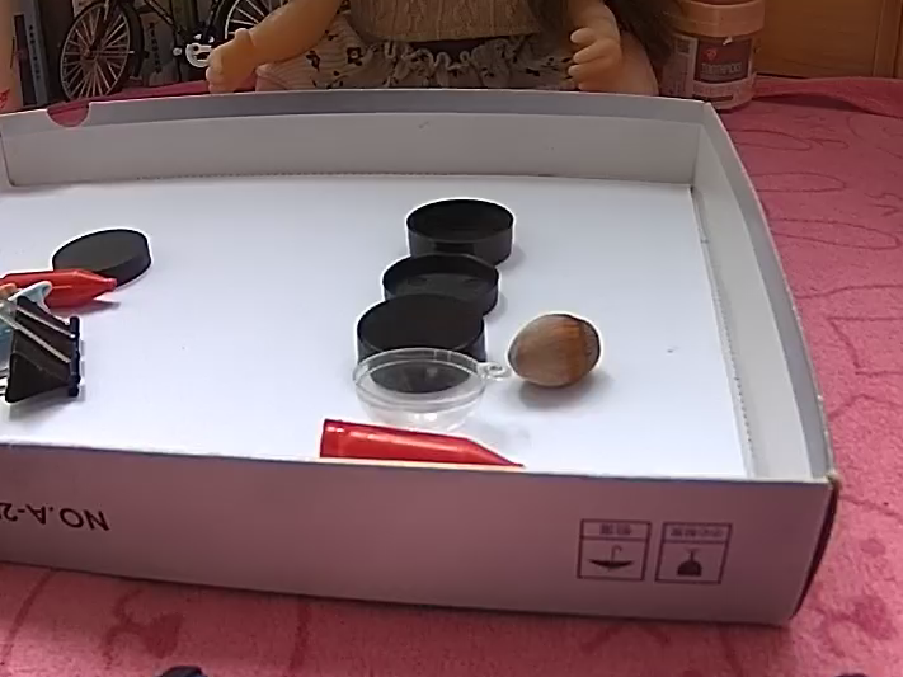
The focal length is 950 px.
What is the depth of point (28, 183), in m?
0.362
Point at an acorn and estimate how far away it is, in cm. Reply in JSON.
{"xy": [555, 351], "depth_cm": 23.1}
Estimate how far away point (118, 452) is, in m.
0.160
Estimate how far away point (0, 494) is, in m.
0.169
